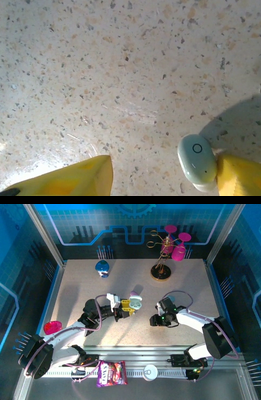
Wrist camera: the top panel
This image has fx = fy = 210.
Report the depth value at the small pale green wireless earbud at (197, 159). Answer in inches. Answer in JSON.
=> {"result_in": 3.6}
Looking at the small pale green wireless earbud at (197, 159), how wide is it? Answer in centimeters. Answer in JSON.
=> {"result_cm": 1.5}
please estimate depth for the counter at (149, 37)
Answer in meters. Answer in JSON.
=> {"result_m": 0.100}
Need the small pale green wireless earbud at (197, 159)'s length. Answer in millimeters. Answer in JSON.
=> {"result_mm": 28}
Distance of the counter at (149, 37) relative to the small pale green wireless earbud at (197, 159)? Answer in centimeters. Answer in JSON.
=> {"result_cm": 6.0}
